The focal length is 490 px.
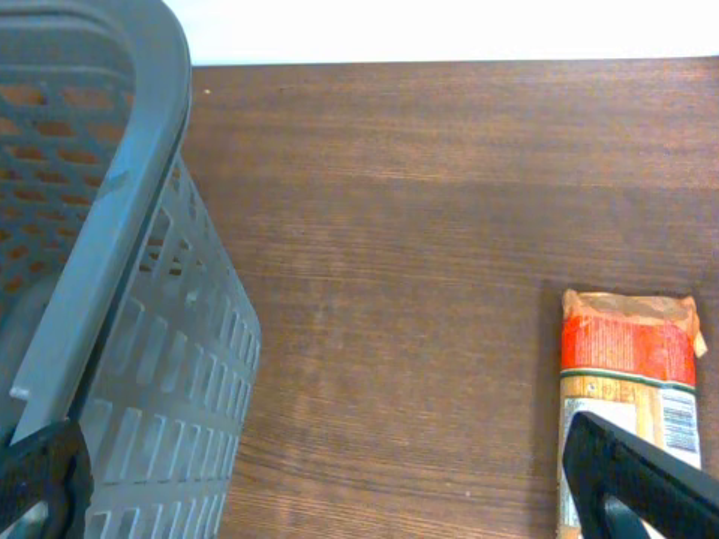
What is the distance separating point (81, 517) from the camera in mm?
92

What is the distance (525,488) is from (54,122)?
375mm

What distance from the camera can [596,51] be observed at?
0.493 metres

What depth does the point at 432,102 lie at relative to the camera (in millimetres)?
496

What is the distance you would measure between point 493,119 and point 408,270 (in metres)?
0.179

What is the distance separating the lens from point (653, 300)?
377mm

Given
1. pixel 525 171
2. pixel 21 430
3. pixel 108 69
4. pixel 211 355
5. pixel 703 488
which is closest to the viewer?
pixel 703 488

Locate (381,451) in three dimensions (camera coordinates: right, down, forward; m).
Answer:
(0.016, 0.137, 0.366)

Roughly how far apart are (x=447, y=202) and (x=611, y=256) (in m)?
0.142

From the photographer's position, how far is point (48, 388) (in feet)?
0.372

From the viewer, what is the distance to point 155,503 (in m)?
0.210

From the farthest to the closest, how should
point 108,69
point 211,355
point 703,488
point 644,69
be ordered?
1. point 644,69
2. point 211,355
3. point 108,69
4. point 703,488

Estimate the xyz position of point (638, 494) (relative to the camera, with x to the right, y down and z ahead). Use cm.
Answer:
(4.2, 3.4, 7.5)

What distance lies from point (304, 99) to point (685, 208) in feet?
1.209

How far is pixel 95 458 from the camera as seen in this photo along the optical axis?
15.6 cm

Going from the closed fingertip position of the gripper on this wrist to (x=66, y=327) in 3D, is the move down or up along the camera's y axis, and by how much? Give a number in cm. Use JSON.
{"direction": "up", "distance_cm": 1.9}

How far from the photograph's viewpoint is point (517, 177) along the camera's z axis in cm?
45.0

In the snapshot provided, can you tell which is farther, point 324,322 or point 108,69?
point 324,322

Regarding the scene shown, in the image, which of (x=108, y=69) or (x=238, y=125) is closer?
(x=108, y=69)

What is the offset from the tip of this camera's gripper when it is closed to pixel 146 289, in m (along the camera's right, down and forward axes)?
(-0.073, -0.026, 0.081)

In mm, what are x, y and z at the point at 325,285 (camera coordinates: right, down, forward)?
(-30, 14, 427)

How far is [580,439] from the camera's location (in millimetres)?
91

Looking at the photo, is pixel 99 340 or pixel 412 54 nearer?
pixel 99 340

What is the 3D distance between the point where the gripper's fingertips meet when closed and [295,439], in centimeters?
30.0

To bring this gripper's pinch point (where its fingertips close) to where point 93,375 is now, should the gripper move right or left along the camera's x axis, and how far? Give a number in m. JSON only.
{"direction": "left", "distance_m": 0.063}

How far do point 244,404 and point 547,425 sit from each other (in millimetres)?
227

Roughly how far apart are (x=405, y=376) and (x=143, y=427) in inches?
9.22
